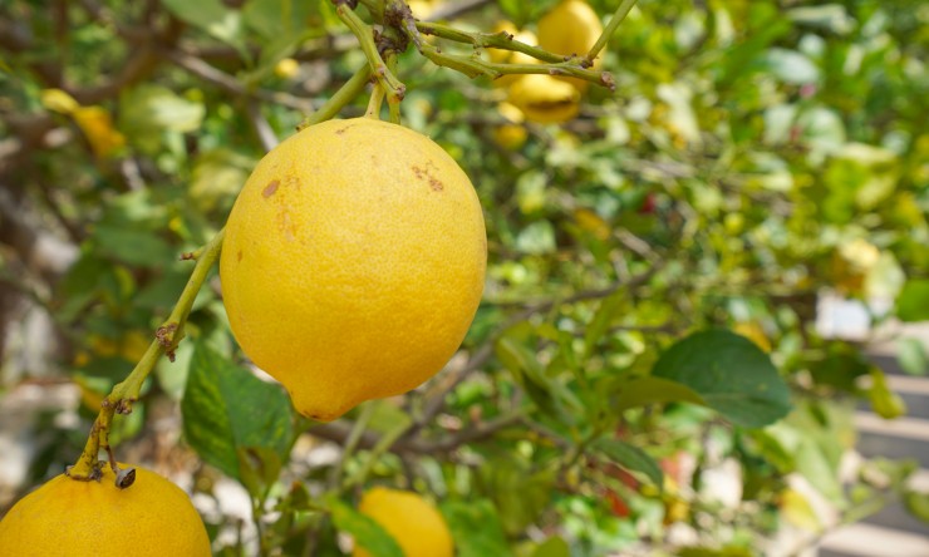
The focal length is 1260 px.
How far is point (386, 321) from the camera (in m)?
0.339
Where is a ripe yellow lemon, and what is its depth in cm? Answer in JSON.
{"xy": [353, 264], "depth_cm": 33.3}
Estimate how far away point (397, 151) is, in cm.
34.1
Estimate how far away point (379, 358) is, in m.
0.343
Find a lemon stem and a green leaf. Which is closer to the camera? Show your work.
Lemon stem: pixel (143, 365), depth: about 34.4 cm
Green leaf: pixel (728, 376), depth: about 47.9 cm
Comparison: 34.4 < 47.9
Closer: lemon stem
